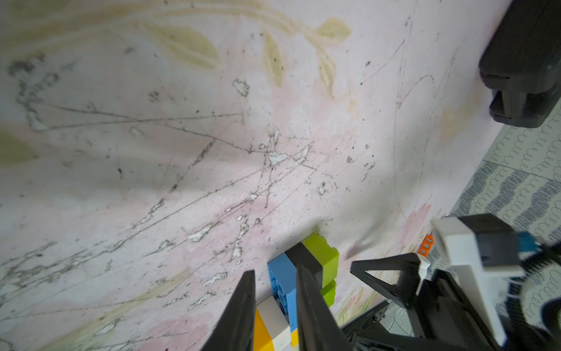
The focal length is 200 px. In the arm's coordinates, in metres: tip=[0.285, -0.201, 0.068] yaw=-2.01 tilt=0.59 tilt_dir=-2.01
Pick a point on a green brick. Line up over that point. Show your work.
Green brick: at (326, 254)
Going straight down, the gripper lands at: (233, 218)
Offset right in the picture ≈ 0.074 m
Offset up in the picture ≈ -0.056 m
Picture right, in the arm's axes = (cos(yaw), sin(yaw)) = (cos(-2.01), sin(-2.01)) = (-0.425, -0.905)
Picture up, in the arm's axes = (-sin(yaw), cos(yaw)) = (0.905, -0.425)
Move = offset right × picture right + offset up × picture up = 0.074 × (-0.425, -0.905) + (-0.056) × (0.905, -0.425) = (-0.082, -0.043) m
New position = tip + move = (0.285, -0.201) + (-0.082, -0.043) = (0.203, -0.244) m
Distance to move = √((-0.082)² + (-0.043)²) = 0.093 m
Lined up already (within 0.02 m)? 0.093 ≥ 0.02, so no
